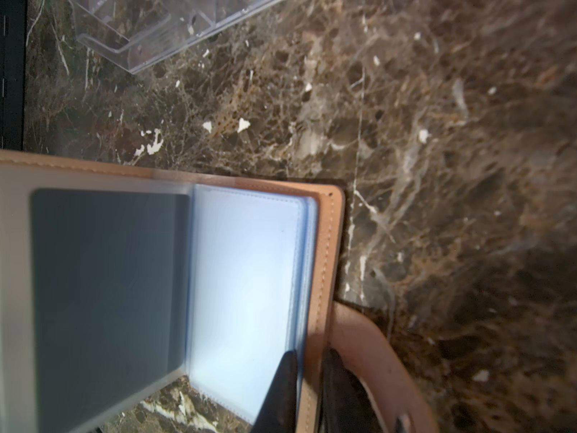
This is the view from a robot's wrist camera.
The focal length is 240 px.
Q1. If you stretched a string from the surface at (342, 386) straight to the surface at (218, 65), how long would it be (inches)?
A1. 5.8 in

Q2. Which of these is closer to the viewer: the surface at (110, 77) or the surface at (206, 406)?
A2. the surface at (206, 406)

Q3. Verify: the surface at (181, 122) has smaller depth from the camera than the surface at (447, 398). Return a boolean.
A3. false

